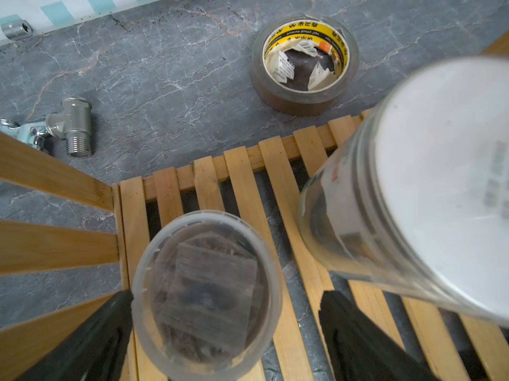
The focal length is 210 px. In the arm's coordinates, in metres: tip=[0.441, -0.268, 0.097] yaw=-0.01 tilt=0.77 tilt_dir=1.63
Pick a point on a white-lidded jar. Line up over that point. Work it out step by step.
White-lidded jar: pixel (444, 184)
Going straight down, the gripper lands at: (223, 303)
Error right in the image ≈ 0.072 m
Error up in the image ≈ 0.039 m
Image right, in the arm's axes = (cos(yaw), sin(yaw)) = (cos(-0.01), sin(-0.01)) = (1.000, -0.010)
Image up, in the arm's axes = (-sin(yaw), cos(yaw)) = (0.010, 1.000)
Move = error right × image right + error up × image up = 0.072 × (1.000, -0.010) + 0.039 × (0.010, 1.000) = (0.072, 0.038) m
Goal = tip + move = (0.441, -0.268) + (0.072, 0.038) = (0.513, -0.230) m
Distance to move = √(0.072² + 0.038²) = 0.081 m
Lined up before the move (within 0.02 m)? 0.081 ≥ 0.02, so no
